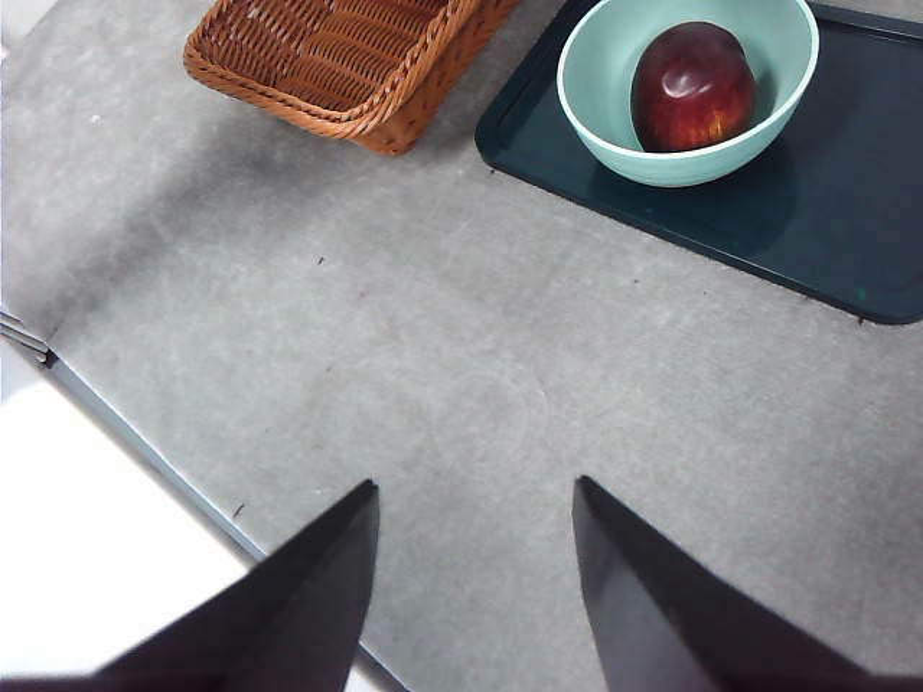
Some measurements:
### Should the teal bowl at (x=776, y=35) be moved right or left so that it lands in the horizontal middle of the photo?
Left.

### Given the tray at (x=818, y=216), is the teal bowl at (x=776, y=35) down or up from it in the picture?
Up.

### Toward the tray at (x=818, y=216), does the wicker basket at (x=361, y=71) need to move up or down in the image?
Down.

